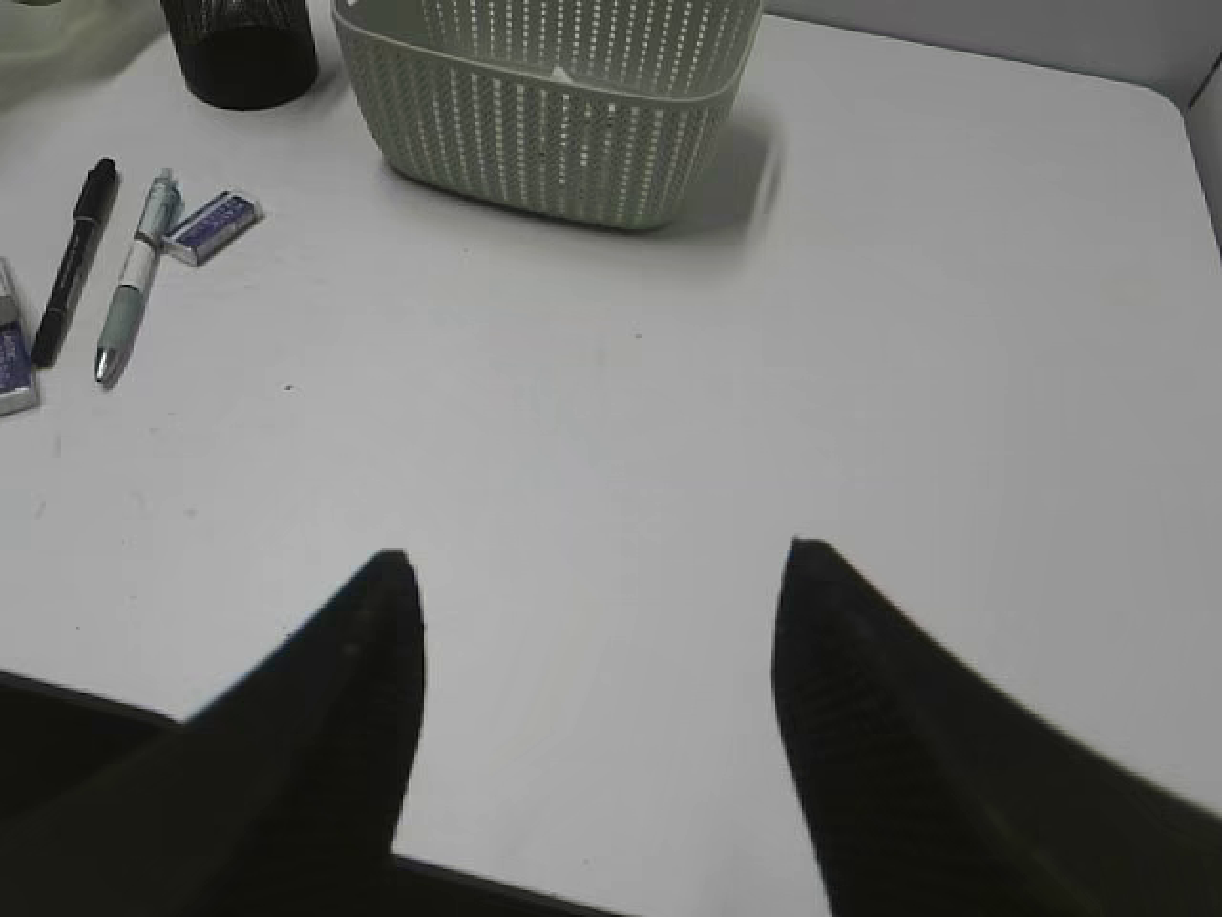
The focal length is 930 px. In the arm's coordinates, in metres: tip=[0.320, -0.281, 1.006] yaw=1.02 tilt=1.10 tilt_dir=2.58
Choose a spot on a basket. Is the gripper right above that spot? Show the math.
Basket: pixel (556, 86)
Where the gripper would land: below the image
Offset right in the image ≈ -0.012 m
Offset up in the image ≈ 0.332 m
Image right, in the arm's axes = (cos(yaw), sin(yaw)) = (cos(1.02), sin(1.02)) = (0.523, 0.852)
Image up, in the arm's axes = (-sin(yaw), cos(yaw)) = (-0.852, 0.523)
Move = offset right × image right + offset up × image up = -0.012 × (0.523, 0.852) + 0.332 × (-0.852, 0.523) = (-0.289, 0.163) m
New position = tip + move = (0.320, -0.281) + (-0.289, 0.163) = (0.031, -0.118) m
Distance to move = √((-0.289)² + 0.163²) = 0.332 m
Lined up (within 0.02 m)? 0.332 ≥ 0.02, so no
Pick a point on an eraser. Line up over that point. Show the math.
Eraser: pixel (212, 228)
Where the gripper would land: below the image
Offset right in the image ≈ -0.182 m
Offset up in the image ≈ 0.317 m
Image right, in the arm's axes = (cos(yaw), sin(yaw)) = (cos(1.02), sin(1.02)) = (0.523, 0.852)
Image up, in the arm's axes = (-sin(yaw), cos(yaw)) = (-0.852, 0.523)
Move = offset right × image right + offset up × image up = -0.182 × (0.523, 0.852) + 0.317 × (-0.852, 0.523) = (-0.365, 0.011) m
New position = tip + move = (0.320, -0.281) + (-0.365, 0.011) = (-0.045, -0.270) m
Distance to move = √((-0.365)² + 0.011²) = 0.365 m
Lined up to begin with (within 0.02 m)? 0.365 ≥ 0.02, so no
